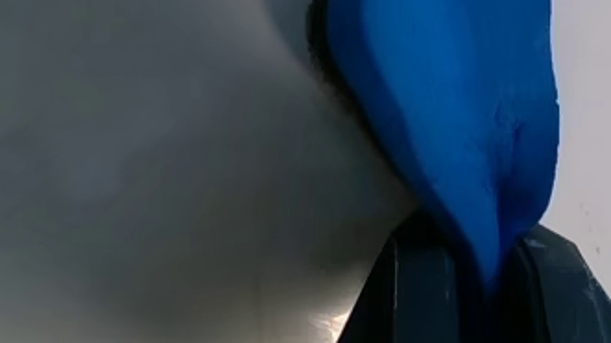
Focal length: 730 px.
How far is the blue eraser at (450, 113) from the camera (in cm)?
10.9
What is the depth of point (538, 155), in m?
0.11
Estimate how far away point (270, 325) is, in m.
0.12
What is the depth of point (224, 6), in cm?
10.6
